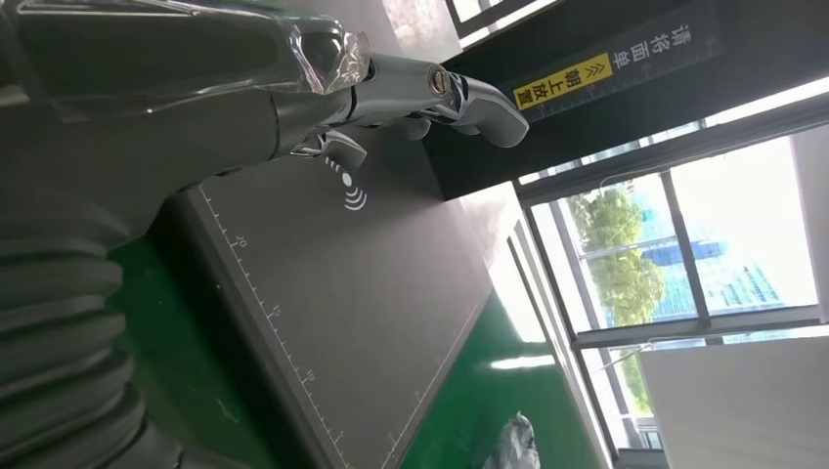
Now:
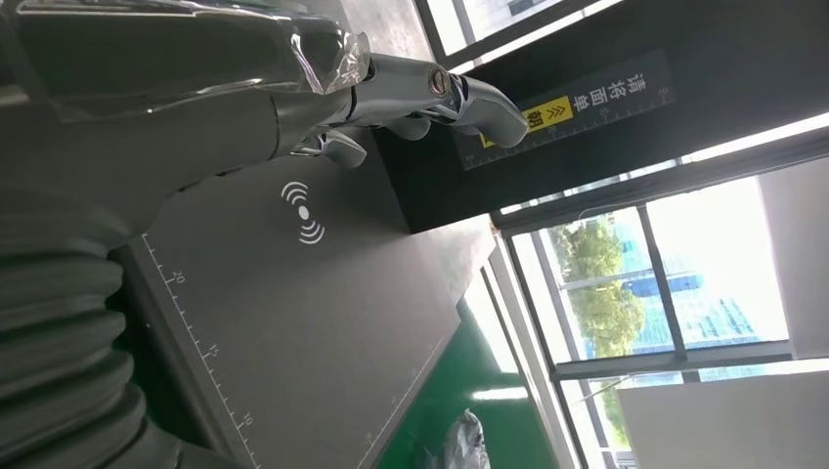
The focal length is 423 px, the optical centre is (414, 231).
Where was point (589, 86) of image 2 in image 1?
[628, 42]
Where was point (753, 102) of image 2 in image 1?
[809, 48]
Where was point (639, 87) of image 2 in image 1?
[684, 39]
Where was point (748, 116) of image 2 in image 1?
[802, 64]
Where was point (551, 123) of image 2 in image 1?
[590, 82]
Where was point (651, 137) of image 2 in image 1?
[695, 92]
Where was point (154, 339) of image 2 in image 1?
[224, 299]
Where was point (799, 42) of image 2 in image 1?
out of view
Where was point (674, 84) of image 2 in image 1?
[721, 34]
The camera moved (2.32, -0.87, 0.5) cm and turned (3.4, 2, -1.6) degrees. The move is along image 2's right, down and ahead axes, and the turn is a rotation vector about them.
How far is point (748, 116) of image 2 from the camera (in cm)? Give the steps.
Match in image 1: (802, 64)
Lens distortion: small
Corrected for the turn = (802, 64) rotated by (-3.4, -2, 1.6) degrees = (772, 107)
Parallax in x = 772 - 748 = 24 px
Pixels from centre = 772 - 414 = 358 px
Depth = (focal length · move right - pixels from centre · move ahead) / parallax = (423 · 2.32 - 358 · 0.5) / 24 = (981.36 - 179) / 24 = 802.36 / 24 = 33.4 cm
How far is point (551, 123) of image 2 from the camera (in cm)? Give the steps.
Match in image 1: (590, 82)
Lens distortion: small
Corrected for the turn = (590, 82) rotated by (-3.4, -2, 1.6) degrees = (573, 116)
Parallax in x = 573 - 551 = 22 px
Pixels from centre = 573 - 414 = 159 px
Depth = (focal length · move right - pixels from centre · move ahead) / parallax = (423 · 2.32 - 159 · 0.5) / 22 = (981.36 - 79.5) / 22 = 901.86 / 22 = 41.0 cm
